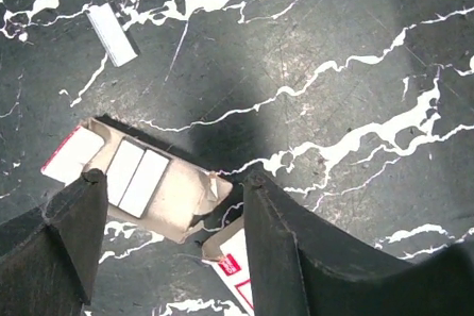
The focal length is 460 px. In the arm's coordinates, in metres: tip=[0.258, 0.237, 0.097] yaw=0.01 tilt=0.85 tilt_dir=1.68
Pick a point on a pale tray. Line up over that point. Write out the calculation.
Pale tray: pixel (186, 186)
Going straight down, the gripper lands at: (196, 154)
Offset right in the image ≈ -0.005 m
Offset up in the image ≈ -0.015 m
Image right, in the arm's axes = (cos(yaw), sin(yaw)) = (cos(0.01), sin(0.01)) = (1.000, 0.010)
Image up, in the arm's axes = (-sin(yaw), cos(yaw)) = (-0.010, 1.000)
Move = offset right × image right + offset up × image up = -0.005 × (1.000, 0.010) + (-0.015) × (-0.010, 1.000) = (-0.005, -0.015) m
New position = tip + move = (0.258, 0.237) + (-0.005, -0.015) = (0.253, 0.222) m
Distance to move = √((-0.005)² + (-0.015)²) = 0.016 m
Lined up before the move (within 0.02 m)? 0.016 < 0.02, so yes
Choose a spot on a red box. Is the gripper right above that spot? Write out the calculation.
Red box: pixel (232, 261)
Going straight down, the gripper lands at: (196, 154)
Offset right in the image ≈ 0.018 m
Offset up in the image ≈ -0.046 m
Image right, in the arm's axes = (cos(yaw), sin(yaw)) = (cos(0.01), sin(0.01)) = (1.000, 0.010)
Image up, in the arm's axes = (-sin(yaw), cos(yaw)) = (-0.010, 1.000)
Move = offset right × image right + offset up × image up = 0.018 × (1.000, 0.010) + (-0.046) × (-0.010, 1.000) = (0.018, -0.046) m
New position = tip + move = (0.258, 0.237) + (0.018, -0.046) = (0.276, 0.191) m
Distance to move = √(0.018² + (-0.046)²) = 0.049 m
Lined up (within 0.02 m)? 0.049 ≥ 0.02, so no
